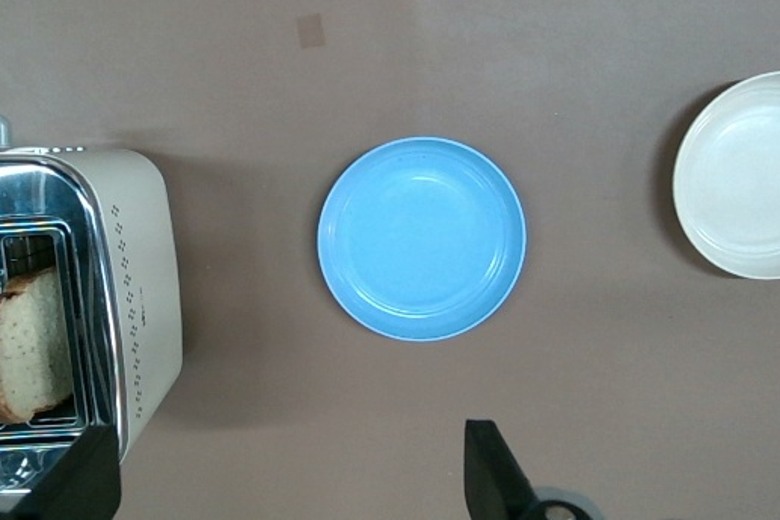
Query: Would a ruler show the blue plate located at column 421, row 237 as wider than 10 in? Reply YES or NO.
Result: NO.
Query: Quick check: how far is the blue plate located at column 421, row 237 from the beige plate located at column 750, row 175, in inches? Just the number.
Result: 12.6
